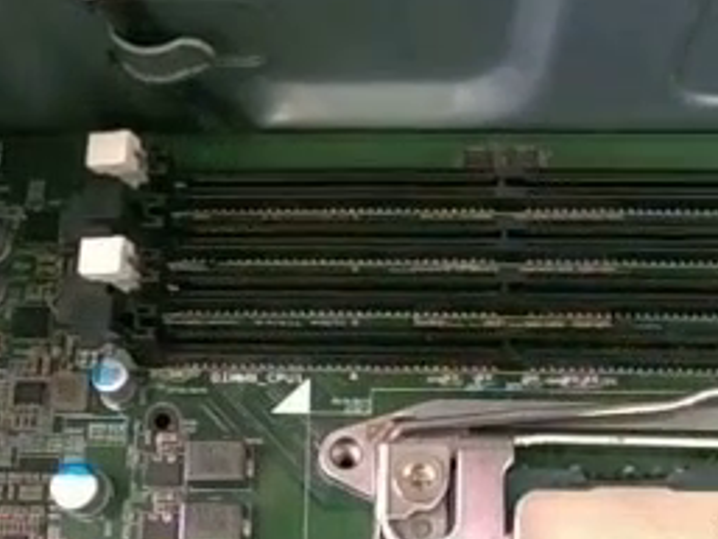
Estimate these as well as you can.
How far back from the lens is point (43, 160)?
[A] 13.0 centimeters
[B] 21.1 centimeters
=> [B] 21.1 centimeters
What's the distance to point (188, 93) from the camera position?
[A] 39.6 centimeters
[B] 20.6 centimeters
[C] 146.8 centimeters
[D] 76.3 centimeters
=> [B] 20.6 centimeters
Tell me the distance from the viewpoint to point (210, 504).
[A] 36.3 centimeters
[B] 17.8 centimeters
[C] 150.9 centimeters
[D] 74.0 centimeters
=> [B] 17.8 centimeters
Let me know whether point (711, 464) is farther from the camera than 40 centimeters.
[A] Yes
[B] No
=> [B] No
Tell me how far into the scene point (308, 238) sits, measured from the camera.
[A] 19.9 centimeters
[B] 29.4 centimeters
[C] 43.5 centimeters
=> [A] 19.9 centimeters
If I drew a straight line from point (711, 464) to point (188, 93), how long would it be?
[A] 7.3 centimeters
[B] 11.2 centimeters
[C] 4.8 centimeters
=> [B] 11.2 centimeters
